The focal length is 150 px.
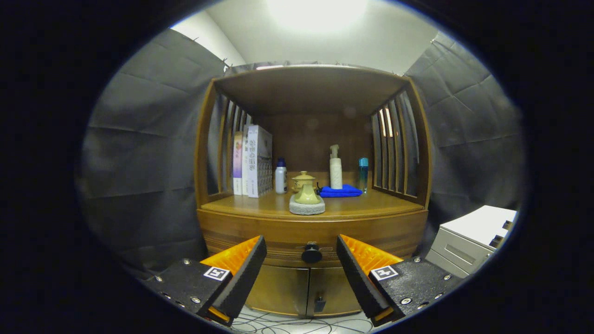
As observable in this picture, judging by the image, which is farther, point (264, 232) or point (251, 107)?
point (251, 107)

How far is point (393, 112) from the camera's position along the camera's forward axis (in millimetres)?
389

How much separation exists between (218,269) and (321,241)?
0.771ft

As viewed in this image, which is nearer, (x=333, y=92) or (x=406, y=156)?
(x=406, y=156)

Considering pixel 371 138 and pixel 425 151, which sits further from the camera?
pixel 371 138

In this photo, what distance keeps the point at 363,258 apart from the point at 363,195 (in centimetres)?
40.1

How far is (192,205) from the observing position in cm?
75.1

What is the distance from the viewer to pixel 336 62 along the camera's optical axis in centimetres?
116.5

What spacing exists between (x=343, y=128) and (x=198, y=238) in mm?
1124

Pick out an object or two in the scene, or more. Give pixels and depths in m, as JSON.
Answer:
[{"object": "pump bottle", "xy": [335, 167], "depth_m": 0.536}, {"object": "white bottle", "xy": [280, 176], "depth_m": 0.504}, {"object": "blue cloth", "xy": [341, 190], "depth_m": 0.459}, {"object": "yellow teapot", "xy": [306, 190], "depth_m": 0.312}, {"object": "countertop", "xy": [371, 204], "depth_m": 0.348}, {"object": "teal bottle", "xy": [362, 174], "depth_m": 0.523}]

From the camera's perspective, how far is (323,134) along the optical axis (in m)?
0.62

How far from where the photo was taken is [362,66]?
1144 mm

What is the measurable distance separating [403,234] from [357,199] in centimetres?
18.1

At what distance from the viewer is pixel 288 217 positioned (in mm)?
281

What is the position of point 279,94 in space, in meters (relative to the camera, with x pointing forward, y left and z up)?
(0.425, 0.070, 0.288)

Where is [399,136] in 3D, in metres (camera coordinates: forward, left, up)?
(0.397, -0.312, 0.135)

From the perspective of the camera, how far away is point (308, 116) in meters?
0.62

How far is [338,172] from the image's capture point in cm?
53.5
